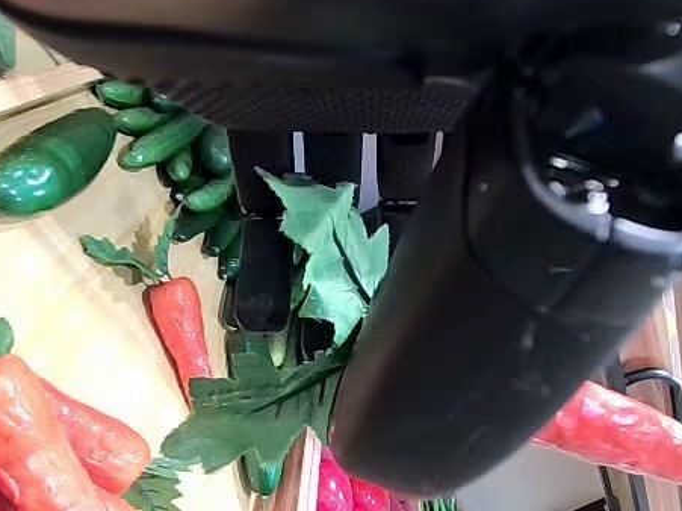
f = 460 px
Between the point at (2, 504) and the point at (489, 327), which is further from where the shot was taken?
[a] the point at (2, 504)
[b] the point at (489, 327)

[a]

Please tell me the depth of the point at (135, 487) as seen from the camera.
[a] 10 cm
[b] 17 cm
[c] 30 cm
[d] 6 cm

[c]

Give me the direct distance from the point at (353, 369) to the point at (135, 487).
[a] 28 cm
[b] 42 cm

[a]

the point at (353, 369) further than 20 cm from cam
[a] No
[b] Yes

[a]

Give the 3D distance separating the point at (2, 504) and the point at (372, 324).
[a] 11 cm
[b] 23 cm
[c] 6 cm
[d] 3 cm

[b]

